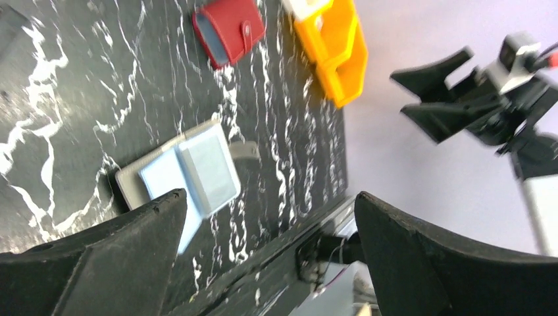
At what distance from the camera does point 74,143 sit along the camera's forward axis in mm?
232

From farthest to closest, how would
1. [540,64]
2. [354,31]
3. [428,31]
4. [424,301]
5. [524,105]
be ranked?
1. [428,31]
2. [354,31]
3. [524,105]
4. [540,64]
5. [424,301]

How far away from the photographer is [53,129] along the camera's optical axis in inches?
8.61

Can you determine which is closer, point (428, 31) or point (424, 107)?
point (424, 107)

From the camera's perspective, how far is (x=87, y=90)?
241 millimetres

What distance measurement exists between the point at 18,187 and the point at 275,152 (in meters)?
0.352

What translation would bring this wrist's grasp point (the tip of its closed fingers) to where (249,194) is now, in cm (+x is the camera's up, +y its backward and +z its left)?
(-3.4, -28.4, 3.5)

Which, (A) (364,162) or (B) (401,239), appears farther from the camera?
(A) (364,162)

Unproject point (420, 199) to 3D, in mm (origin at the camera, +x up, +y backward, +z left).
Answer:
(-106, -770, -400)

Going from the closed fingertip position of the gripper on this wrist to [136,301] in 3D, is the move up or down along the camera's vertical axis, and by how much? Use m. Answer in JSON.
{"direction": "down", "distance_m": 0.030}

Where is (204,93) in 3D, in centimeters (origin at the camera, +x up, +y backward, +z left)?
(8.4, -35.6, 8.7)

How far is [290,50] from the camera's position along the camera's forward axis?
55.2 cm

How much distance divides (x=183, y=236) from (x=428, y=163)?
679 millimetres

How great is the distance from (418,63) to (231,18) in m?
0.566

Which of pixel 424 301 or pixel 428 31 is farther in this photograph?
pixel 428 31

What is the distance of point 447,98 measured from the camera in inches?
18.28

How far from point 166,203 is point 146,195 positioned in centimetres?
16.1

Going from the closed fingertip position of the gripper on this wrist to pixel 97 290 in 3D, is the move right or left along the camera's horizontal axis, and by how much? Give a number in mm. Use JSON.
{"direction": "left", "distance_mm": 44}

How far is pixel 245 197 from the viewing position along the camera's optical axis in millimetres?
425

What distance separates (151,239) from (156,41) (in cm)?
26.0

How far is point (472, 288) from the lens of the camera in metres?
0.061

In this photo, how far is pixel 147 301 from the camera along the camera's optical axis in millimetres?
103

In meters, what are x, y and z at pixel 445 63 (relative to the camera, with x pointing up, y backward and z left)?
(0.157, -0.456, -0.279)

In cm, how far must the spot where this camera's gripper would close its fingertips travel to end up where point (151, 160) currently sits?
16.9

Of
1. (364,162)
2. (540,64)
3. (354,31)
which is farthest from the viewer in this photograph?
(364,162)

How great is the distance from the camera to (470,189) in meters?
0.705

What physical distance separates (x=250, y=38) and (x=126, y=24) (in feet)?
0.542
